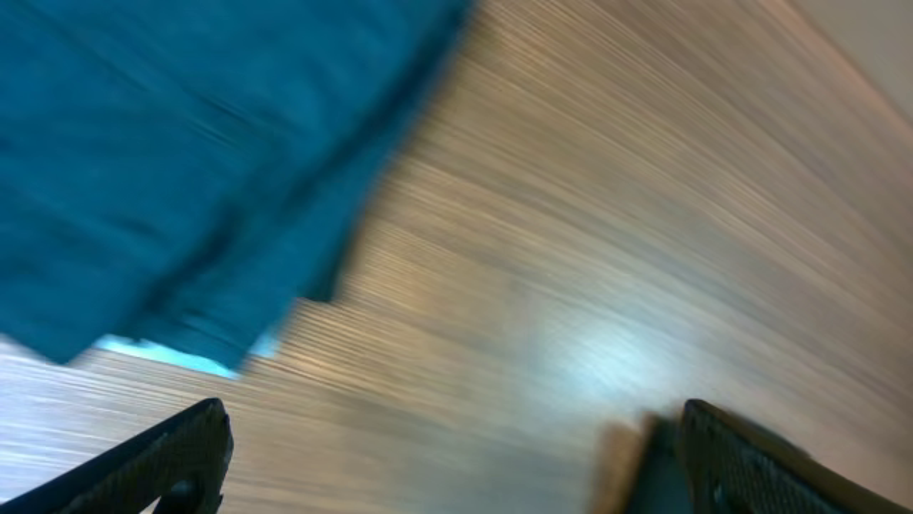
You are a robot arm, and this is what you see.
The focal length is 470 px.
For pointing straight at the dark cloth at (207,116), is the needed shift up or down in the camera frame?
That's a move up.
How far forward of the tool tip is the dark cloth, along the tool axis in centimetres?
The dark cloth: 9.9 cm.
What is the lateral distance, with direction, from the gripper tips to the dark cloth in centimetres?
I'd say 8.9 cm left.
